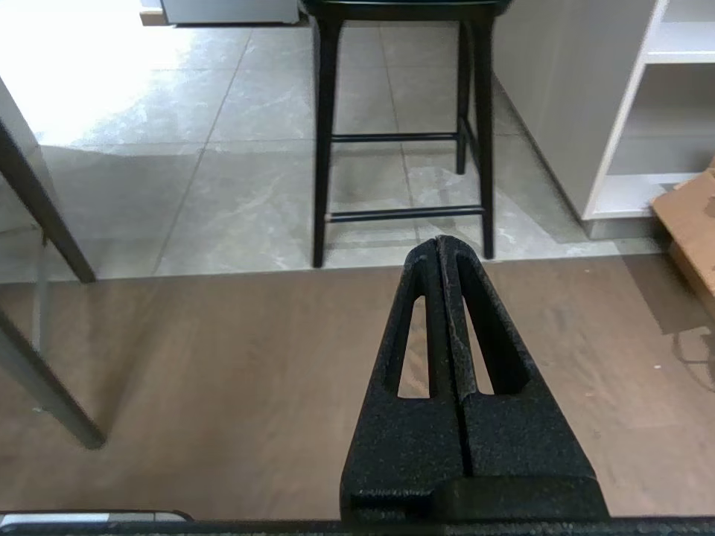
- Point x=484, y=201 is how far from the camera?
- Roughly 101.6 cm from the viewpoint.
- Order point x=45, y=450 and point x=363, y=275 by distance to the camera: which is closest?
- Point x=45, y=450 sits closer.
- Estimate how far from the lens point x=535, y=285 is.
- Approximately 104.2 cm.
